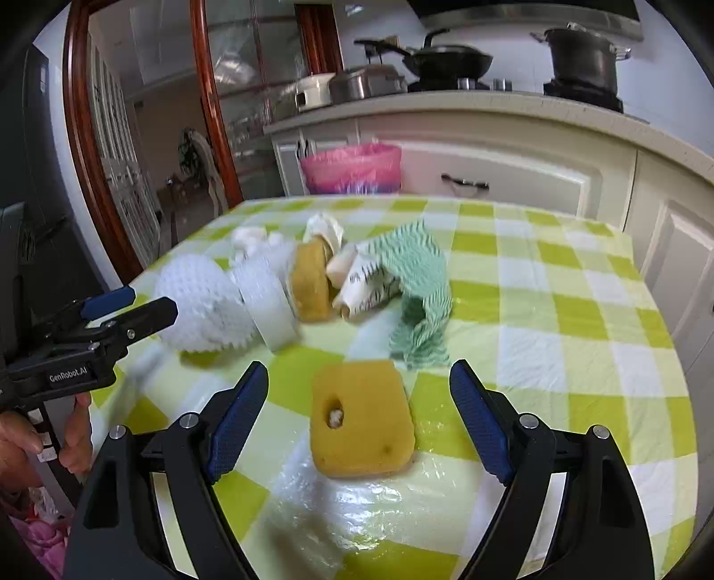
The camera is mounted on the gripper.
Point 383,496 has a depth from the camera of 121 millimeters.
The actual distance between point 233,167 and point 488,407 is close to 1614 millimeters.
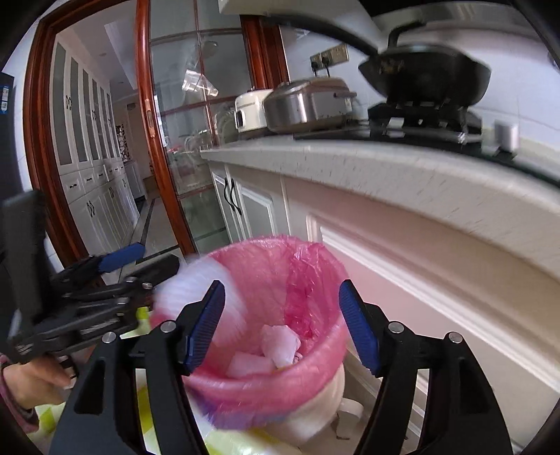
Point 372,267 has a depth from the camera of 254 millimeters.
The actual distance between point 200,231 and point 425,127 is close to 1262 millimeters.
